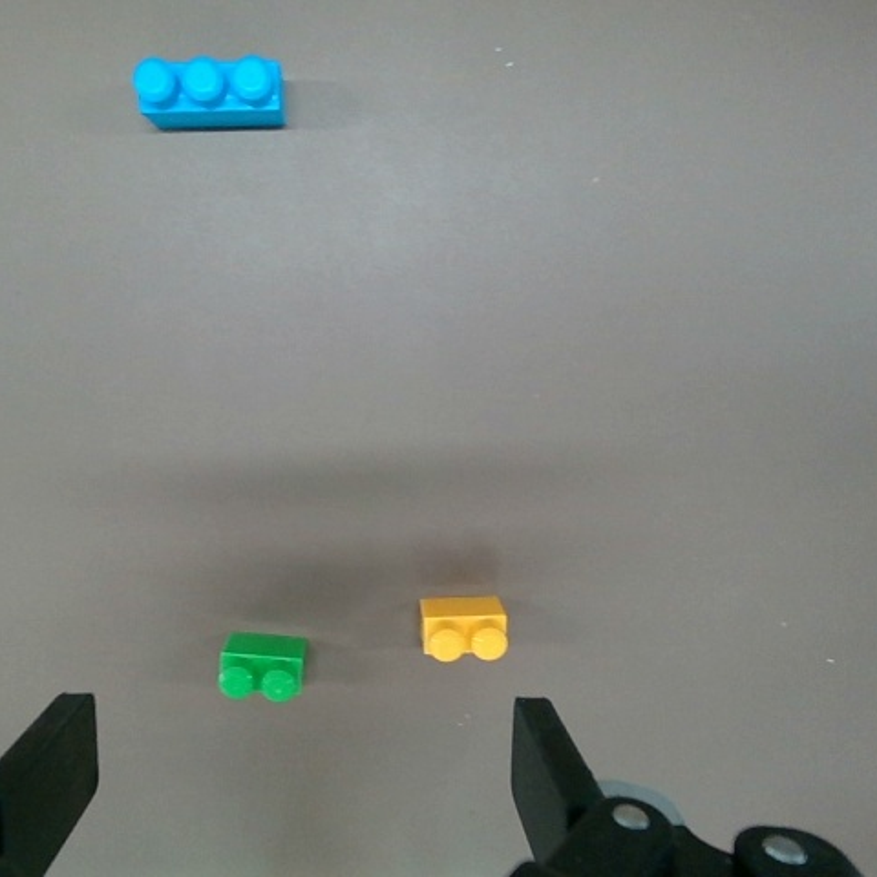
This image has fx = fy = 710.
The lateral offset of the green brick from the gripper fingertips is 0.061 meters to the left.
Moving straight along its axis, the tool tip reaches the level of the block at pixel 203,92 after 0.315 meters.
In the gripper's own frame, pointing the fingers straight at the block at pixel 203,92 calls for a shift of 0.087 meters to the left and 0.265 meters up.
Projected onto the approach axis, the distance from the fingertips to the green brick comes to 0.362 meters.
